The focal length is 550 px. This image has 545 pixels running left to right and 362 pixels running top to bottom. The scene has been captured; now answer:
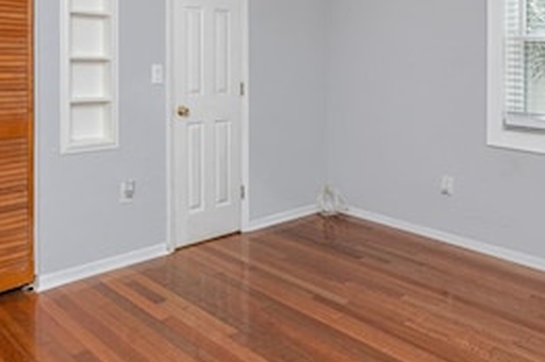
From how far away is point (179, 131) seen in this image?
376 centimetres

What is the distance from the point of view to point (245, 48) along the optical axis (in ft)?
13.4

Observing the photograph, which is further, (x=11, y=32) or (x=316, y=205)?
(x=316, y=205)

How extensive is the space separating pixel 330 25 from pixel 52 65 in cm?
253

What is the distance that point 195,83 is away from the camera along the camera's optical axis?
12.5 feet

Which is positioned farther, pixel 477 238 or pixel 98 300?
pixel 477 238

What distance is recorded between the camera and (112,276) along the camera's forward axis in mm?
3442

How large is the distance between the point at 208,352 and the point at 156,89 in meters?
1.69

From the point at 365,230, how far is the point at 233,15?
1941 mm

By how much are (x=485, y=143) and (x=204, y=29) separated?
213cm

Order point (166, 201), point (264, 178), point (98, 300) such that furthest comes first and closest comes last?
point (264, 178)
point (166, 201)
point (98, 300)

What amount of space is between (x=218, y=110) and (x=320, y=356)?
1.95 metres

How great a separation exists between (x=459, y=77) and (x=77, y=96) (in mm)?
2640

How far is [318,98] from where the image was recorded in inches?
187

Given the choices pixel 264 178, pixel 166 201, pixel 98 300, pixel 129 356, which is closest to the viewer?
pixel 129 356

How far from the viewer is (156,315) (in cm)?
299

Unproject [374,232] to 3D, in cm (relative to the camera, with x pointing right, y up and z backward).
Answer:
(77, -36, -440)

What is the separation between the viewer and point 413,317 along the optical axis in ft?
10.1

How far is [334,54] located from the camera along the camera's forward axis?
186 inches

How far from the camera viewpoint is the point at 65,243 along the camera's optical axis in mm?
3284

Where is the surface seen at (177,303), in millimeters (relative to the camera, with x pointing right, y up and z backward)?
(-523, -635, -3134)

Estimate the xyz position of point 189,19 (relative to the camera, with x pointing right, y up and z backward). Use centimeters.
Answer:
(-57, 112, -366)

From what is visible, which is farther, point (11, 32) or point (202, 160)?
point (202, 160)
